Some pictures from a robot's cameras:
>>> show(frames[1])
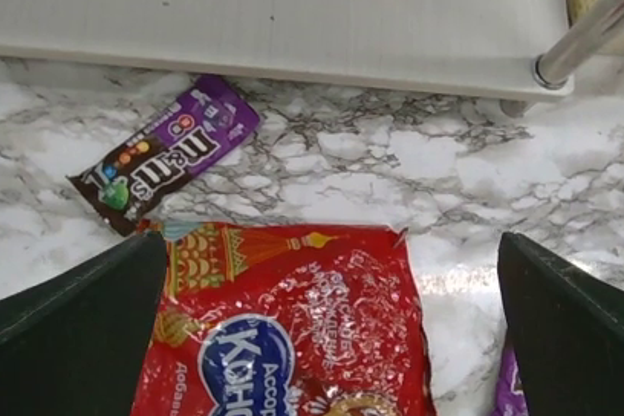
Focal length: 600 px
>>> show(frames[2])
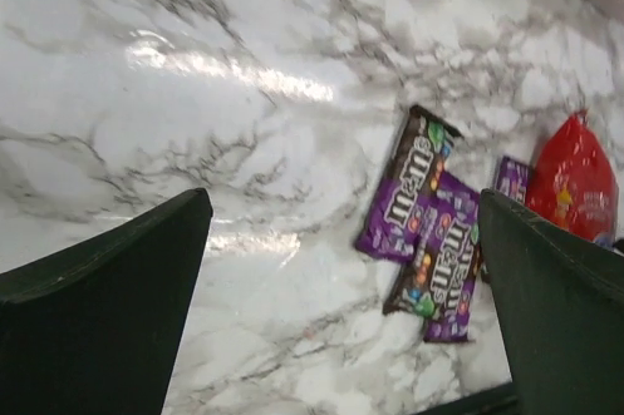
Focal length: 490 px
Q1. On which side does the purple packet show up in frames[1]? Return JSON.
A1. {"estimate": "left"}

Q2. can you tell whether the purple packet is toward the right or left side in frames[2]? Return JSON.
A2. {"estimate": "right"}

